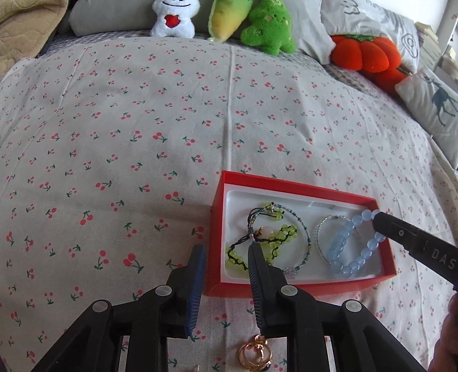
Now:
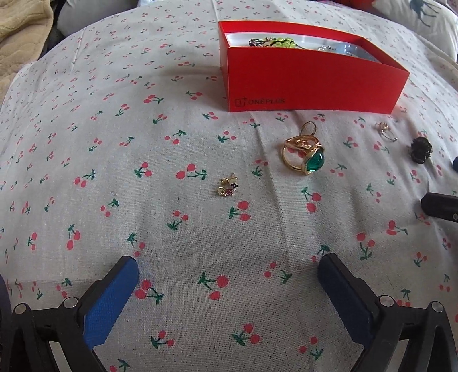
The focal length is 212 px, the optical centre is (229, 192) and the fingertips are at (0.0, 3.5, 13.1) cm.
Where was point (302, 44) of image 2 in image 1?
[306, 211]
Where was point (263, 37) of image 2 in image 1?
[267, 201]
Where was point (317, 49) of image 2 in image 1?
[320, 225]
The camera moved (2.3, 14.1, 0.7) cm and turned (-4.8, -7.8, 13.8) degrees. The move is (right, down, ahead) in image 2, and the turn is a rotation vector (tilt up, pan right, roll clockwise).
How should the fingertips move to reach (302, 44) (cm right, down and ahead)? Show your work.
Same point in image 1: (306, 211)
Lens distortion: too large to triangulate
Estimated depth ~ 17.1 cm
Right of the camera ~ 7.6 cm
Down from the camera ~ -15.5 cm
Offset = (right, down, depth) - fingertips = (7.6, -15.5, 17.1) - (0.0, 3.5, 13.1) = (7.6, -19.0, 4.0) cm
Between the fingers? no
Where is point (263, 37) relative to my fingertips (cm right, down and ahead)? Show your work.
Same point in image 1: (267, 201)
Lens distortion: too large to triangulate
Estimated depth ~ 17.1 cm
Right of the camera ~ 3.4 cm
Down from the camera ~ -15.9 cm
Offset = (right, down, depth) - fingertips = (3.4, -15.9, 17.1) - (0.0, 3.5, 13.1) = (3.4, -19.4, 4.0) cm
Between the fingers? no
